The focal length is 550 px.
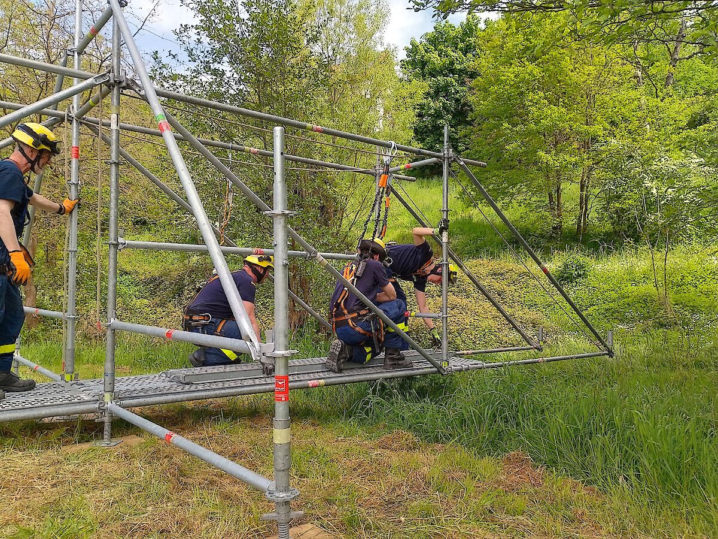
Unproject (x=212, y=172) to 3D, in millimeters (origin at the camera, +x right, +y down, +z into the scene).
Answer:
(-2121, -1401, 7945)

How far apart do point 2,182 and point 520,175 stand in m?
12.7

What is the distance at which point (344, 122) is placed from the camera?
1005 cm

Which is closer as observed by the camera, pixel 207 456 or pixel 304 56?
pixel 207 456

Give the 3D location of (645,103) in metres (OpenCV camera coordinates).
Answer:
(6.83, -3.94, 13.05)

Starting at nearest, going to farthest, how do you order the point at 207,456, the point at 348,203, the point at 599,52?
1. the point at 207,456
2. the point at 348,203
3. the point at 599,52

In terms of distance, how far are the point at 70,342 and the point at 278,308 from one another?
251 cm

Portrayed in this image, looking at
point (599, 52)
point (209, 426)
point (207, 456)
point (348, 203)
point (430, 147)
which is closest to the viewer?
point (207, 456)

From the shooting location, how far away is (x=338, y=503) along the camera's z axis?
3.07 m

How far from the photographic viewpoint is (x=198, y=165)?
26.2 feet

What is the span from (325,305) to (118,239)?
4725 millimetres

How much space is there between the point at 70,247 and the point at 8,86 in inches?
199

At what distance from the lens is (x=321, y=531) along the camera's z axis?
2.79 m

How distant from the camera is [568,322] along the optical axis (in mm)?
10078

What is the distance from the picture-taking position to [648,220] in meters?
9.55

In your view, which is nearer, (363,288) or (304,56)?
(363,288)

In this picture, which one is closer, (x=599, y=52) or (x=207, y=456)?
(x=207, y=456)

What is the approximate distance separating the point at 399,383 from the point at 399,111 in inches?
306

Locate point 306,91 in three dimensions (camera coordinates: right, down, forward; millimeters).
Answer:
(-759, -2582, 7949)

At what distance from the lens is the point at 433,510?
302cm

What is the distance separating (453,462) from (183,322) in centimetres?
280

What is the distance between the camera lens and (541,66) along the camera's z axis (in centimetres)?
1391

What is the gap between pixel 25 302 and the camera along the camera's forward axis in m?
8.32
